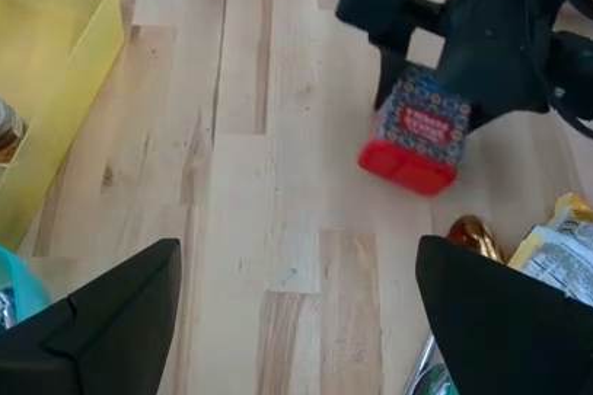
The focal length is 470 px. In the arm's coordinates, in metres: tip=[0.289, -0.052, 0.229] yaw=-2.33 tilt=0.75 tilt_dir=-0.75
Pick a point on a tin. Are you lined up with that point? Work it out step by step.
Tin: at (415, 137)
Going straight down, the gripper lands at: (274, 336)
Offset right in the image ~ 0.100 m
Offset up in the image ~ 0.130 m
Image right, in the arm's axes = (cos(yaw), sin(yaw)) = (cos(-2.33), sin(-2.33)) = (-0.688, -0.725)
Image up, in the arm's axes = (-sin(yaw), cos(yaw)) = (0.725, -0.688)
Move = offset right * image right + offset up * image up = 0.100 * (-0.688, -0.725) + 0.130 * (0.725, -0.688) = (0.025, -0.162) m
Goal = tip + move = (0.289, -0.052) + (0.025, -0.162) = (0.314, -0.214) m
Distance to move = sqrt(0.025**2 + (-0.162)**2) = 0.164 m
Lined up (within 0.02 m)? 0.164 >= 0.02, so no
